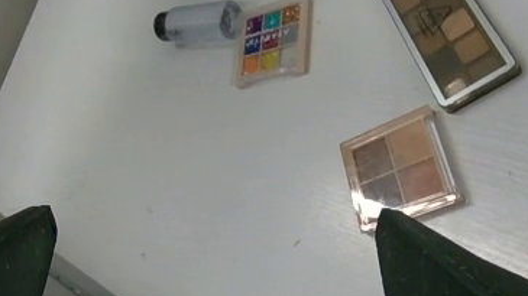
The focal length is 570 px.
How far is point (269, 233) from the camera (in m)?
0.428
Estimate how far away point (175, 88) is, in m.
0.549
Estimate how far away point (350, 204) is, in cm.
39.1
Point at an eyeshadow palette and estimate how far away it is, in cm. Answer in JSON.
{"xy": [460, 52], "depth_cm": 36.7}
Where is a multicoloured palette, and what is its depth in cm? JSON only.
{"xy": [274, 38], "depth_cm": 47.8}
